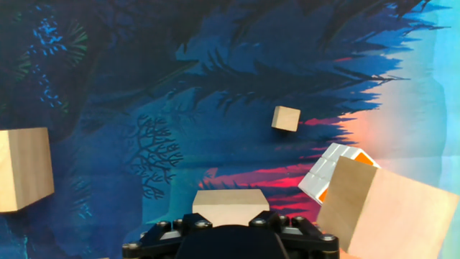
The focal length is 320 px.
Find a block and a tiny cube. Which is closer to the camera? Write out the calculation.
Block: pixel (26, 172), depth ≈ 26.1 cm
Tiny cube: pixel (286, 116), depth ≈ 29.5 cm
Compare the depths: 26.1 < 29.5
Answer: block
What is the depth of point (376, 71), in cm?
31.9
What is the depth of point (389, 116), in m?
0.32
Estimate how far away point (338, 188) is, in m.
0.25
